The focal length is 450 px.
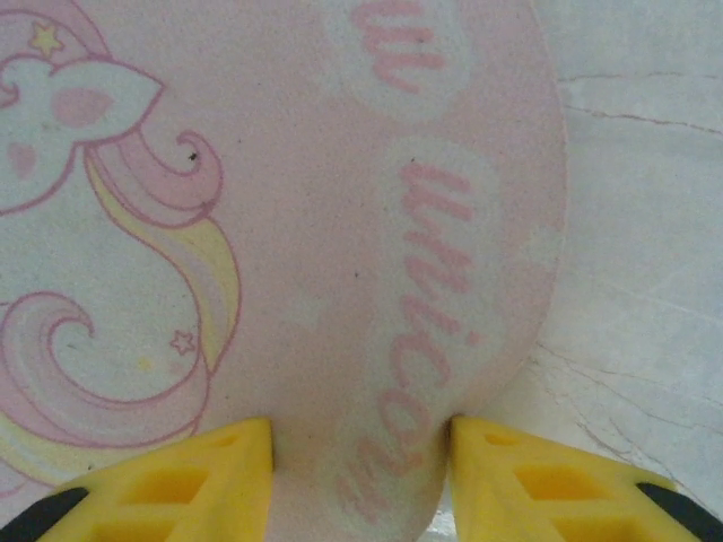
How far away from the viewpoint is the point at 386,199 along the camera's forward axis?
0.274ft

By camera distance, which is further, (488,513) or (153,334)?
(153,334)

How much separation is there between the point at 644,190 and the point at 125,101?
3.85 inches

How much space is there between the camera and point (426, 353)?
8.9 cm

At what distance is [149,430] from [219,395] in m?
0.019

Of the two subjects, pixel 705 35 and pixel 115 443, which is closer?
pixel 705 35

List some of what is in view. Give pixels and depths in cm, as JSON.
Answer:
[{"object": "pink coaster", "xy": [340, 226], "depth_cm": 8.5}]

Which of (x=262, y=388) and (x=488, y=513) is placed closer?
(x=488, y=513)

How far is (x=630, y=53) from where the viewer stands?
7.6 cm

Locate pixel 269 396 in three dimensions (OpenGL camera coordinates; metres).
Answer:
(-0.018, -0.026, -0.093)

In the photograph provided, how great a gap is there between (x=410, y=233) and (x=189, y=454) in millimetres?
55

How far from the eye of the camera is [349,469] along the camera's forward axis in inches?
3.74

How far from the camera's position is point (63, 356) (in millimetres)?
94

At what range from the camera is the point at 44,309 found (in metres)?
0.092

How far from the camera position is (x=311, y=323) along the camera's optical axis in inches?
3.52

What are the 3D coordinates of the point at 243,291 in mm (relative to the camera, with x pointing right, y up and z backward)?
(-22, -4, -89)

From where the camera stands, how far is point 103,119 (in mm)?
84
